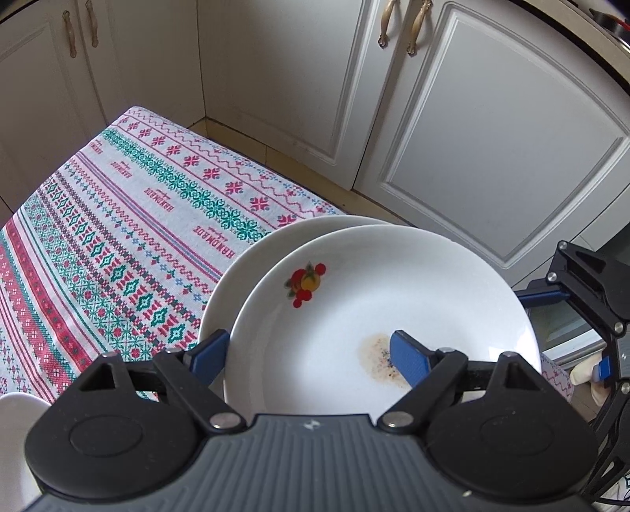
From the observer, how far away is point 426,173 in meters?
0.668

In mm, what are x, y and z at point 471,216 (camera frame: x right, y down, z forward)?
(413, -132, 679)

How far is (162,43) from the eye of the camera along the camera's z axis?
58.1 centimetres

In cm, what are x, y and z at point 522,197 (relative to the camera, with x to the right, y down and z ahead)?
(48.8, -16.0, 54.3)

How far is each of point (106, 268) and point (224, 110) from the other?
89.5 centimetres

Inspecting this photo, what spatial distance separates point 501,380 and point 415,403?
0.100 ft

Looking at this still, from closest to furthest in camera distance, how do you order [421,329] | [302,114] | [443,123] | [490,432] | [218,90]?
[490,432] → [421,329] → [443,123] → [302,114] → [218,90]

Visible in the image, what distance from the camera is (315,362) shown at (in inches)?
6.14

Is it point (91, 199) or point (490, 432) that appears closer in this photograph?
point (490, 432)

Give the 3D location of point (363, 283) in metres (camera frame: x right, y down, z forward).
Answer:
(0.030, 0.010, 0.173)

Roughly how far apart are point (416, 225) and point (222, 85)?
29.92 inches

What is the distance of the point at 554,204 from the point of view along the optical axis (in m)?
0.494

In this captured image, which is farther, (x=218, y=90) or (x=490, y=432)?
(x=218, y=90)

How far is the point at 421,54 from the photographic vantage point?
0.446 metres

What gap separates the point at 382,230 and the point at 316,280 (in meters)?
0.049

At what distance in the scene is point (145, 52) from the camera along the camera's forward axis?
22.02 inches

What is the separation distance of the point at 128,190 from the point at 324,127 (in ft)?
2.023

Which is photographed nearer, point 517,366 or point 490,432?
point 490,432

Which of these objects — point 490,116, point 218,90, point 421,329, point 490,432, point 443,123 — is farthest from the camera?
point 218,90

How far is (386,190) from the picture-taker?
784 mm

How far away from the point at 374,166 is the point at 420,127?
0.611 ft

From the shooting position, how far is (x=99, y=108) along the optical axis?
1.840 ft

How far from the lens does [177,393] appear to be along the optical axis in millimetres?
68
